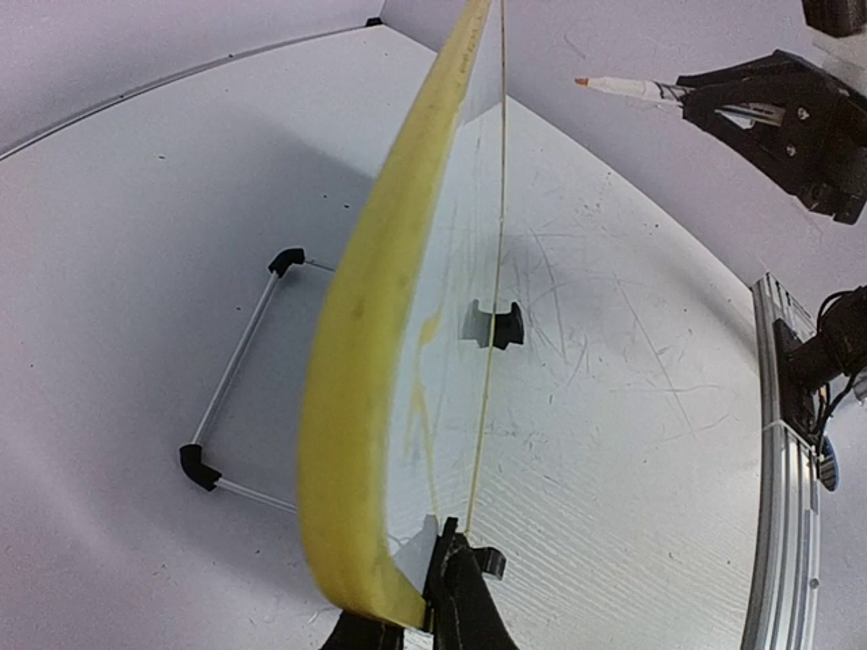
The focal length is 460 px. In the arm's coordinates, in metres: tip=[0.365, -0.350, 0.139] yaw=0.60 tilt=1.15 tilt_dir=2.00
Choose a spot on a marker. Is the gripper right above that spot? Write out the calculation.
Marker: pixel (652, 91)
Going straight down, the gripper lands at: (325, 589)
Offset right in the picture ≈ 0.096 m
Offset up in the picture ≈ 0.184 m
Picture right, in the arm's axes = (cos(yaw), sin(yaw)) = (cos(0.60), sin(0.60)) = (0.825, 0.565)
Picture up, in the arm's axes = (-sin(yaw), cos(yaw)) = (-0.565, 0.825)
Move = offset right × picture right + offset up × picture up = 0.096 × (0.825, 0.565) + 0.184 × (-0.565, 0.825) = (-0.025, 0.206) m
New position = tip + move = (0.365, -0.350) + (-0.025, 0.206) = (0.340, -0.144) m
Distance to move = √((-0.025)² + 0.206²) = 0.208 m
Lined up (within 0.02 m)? 0.208 ≥ 0.02, so no
